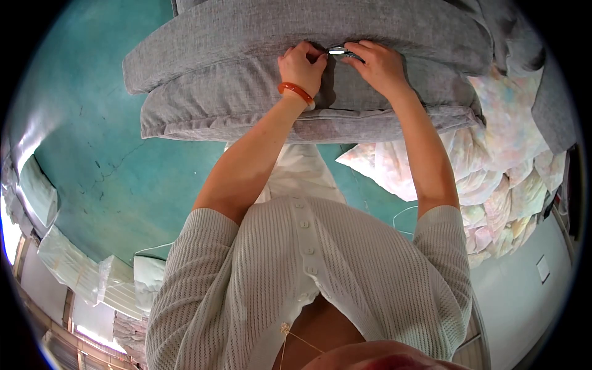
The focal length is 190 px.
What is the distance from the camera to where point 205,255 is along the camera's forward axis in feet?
0.595

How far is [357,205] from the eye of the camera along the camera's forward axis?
1717 mm

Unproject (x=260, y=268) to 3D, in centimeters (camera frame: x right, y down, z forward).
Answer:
(-3.4, 7.6, 18.0)

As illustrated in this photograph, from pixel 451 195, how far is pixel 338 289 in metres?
0.243

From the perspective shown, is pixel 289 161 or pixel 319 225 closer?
pixel 319 225

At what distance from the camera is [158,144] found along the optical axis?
42.26 inches

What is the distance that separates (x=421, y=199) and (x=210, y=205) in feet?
1.112

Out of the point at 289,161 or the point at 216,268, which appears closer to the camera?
the point at 216,268

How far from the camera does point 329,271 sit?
7.17 inches

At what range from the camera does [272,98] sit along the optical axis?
31.7 centimetres

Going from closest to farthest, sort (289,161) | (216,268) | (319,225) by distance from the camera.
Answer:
(216,268)
(319,225)
(289,161)

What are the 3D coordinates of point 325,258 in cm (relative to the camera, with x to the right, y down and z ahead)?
(3.5, 7.2, 19.9)

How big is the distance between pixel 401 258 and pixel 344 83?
0.291 metres

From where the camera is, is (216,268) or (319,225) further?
(319,225)

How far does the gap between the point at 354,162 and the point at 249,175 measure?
113.1cm

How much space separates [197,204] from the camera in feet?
0.759

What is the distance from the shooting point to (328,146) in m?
1.218

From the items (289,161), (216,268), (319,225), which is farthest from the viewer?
(289,161)

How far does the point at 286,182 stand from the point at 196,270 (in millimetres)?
316

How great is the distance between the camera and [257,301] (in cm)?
15.6

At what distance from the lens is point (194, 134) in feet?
1.329

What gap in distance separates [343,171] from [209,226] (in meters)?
1.292

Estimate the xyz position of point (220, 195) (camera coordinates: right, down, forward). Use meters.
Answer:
(-0.095, 0.003, 0.237)
